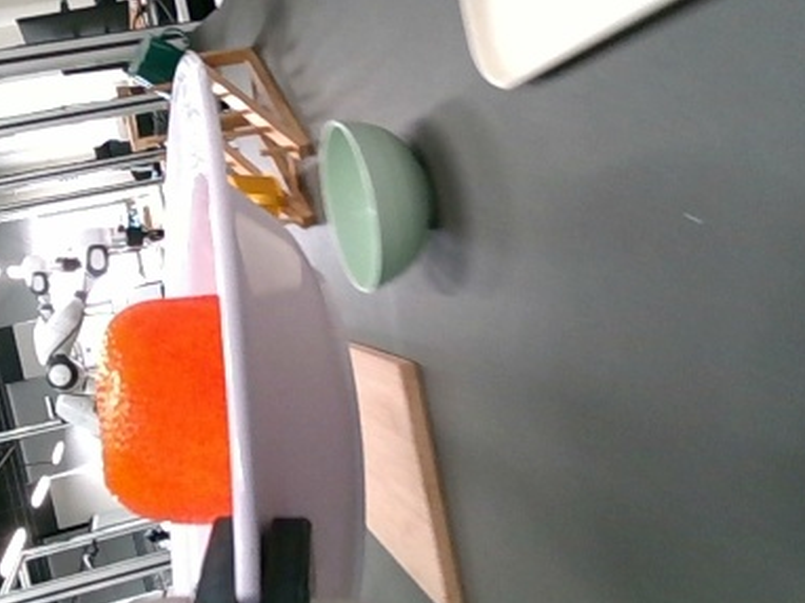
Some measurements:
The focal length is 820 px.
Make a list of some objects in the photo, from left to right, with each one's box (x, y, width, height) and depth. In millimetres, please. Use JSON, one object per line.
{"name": "orange sponge", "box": [97, 295, 135, 228], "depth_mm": 195}
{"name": "wooden rack", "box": [126, 48, 192, 180], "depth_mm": 1067}
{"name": "white tray", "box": [164, 53, 201, 550], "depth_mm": 159}
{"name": "light green bowl", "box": [318, 122, 112, 171], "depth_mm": 575}

